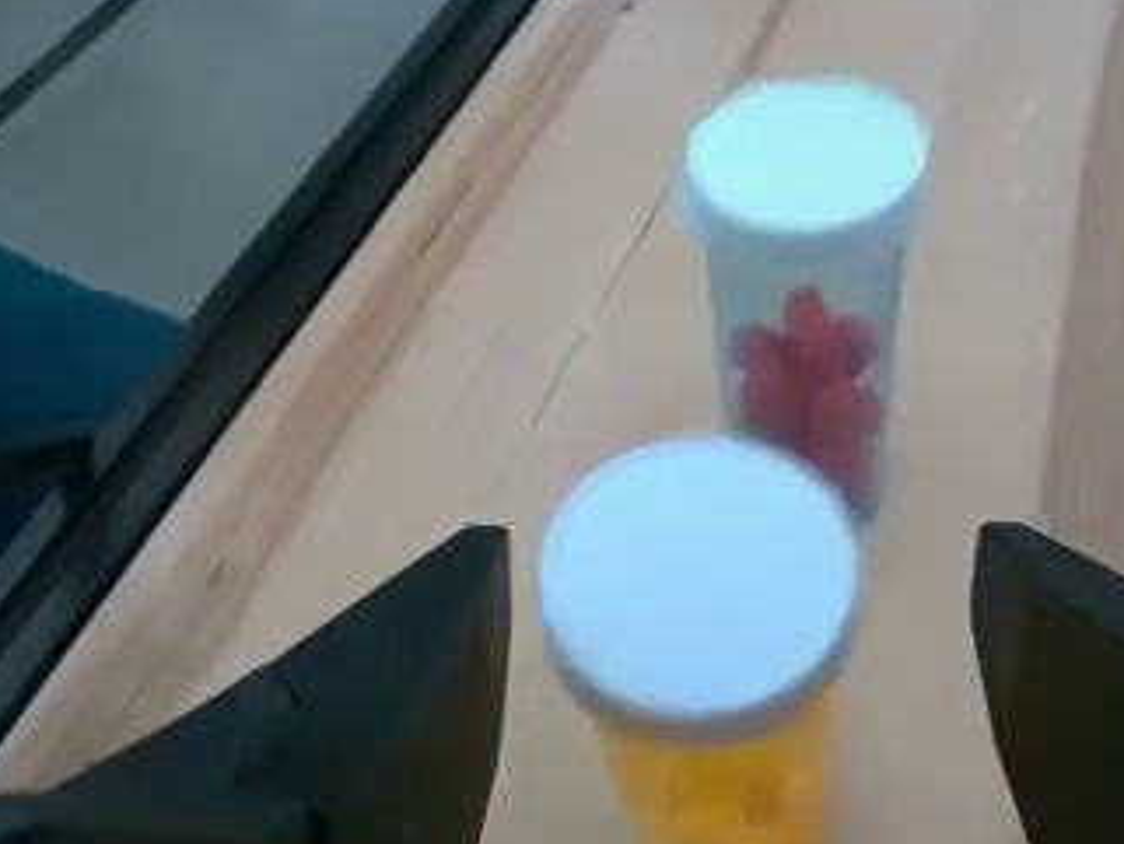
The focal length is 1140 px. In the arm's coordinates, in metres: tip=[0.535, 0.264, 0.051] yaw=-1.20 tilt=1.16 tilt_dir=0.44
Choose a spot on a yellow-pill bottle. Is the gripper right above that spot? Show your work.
Yellow-pill bottle: at (698, 677)
Going straight down, the gripper lands at: (715, 559)
Error right in the picture ≈ -0.001 m
Error up in the picture ≈ -0.021 m
Picture right, in the arm's axes = (cos(yaw), sin(yaw)) = (cos(-1.20), sin(-1.20)) = (0.362, -0.932)
Picture up, in the arm's axes = (-sin(yaw), cos(yaw)) = (0.932, 0.362)
Move = error right × picture right + error up × picture up = -0.001 × (0.362, -0.932) + (-0.021) × (0.932, 0.362) = (-0.020, -0.007) m
Goal = tip + move = (0.535, 0.264) + (-0.020, -0.007) = (0.515, 0.257) m
Distance to move = √((-0.020)² + (-0.007)²) = 0.021 m
Lined up (within 0.02 m)? 0.021 ≥ 0.02, so no
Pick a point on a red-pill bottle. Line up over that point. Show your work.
Red-pill bottle: at (807, 288)
Going straight down, the gripper lands at: (715, 559)
Error right in the picture ≈ 0.013 m
Error up in the picture ≈ 0.027 m
Picture right, in the arm's axes = (cos(yaw), sin(yaw)) = (cos(-1.20), sin(-1.20)) = (0.362, -0.932)
Picture up, in the arm's axes = (-sin(yaw), cos(yaw)) = (0.932, 0.362)
Move = error right × picture right + error up × picture up = 0.013 × (0.362, -0.932) + 0.027 × (0.932, 0.362) = (0.030, -0.002) m
Goal = tip + move = (0.535, 0.264) + (0.030, -0.002) = (0.565, 0.262) m
Distance to move = √(0.030² + (-0.002)²) = 0.030 m
Lined up before moving (within 0.02 m)? 0.030 ≥ 0.02, so no
